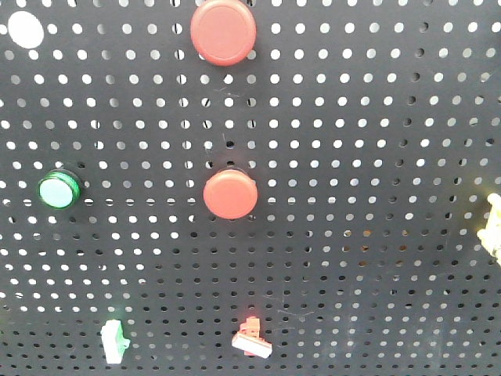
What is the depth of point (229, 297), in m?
0.346
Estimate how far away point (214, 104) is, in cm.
26.9
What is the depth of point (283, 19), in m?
0.247
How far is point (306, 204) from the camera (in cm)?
30.3
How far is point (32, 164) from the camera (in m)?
0.288
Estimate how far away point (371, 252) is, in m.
0.327
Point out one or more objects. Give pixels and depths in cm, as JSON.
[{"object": "black perforated pegboard panel", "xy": [367, 133], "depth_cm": 28.0}, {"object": "green round button", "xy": [55, 189], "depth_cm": 28.3}]
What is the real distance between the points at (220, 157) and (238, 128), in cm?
2.7
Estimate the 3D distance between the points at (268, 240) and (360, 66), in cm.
15.1
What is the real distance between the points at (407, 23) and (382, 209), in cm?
13.8
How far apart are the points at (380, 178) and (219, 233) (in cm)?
13.5
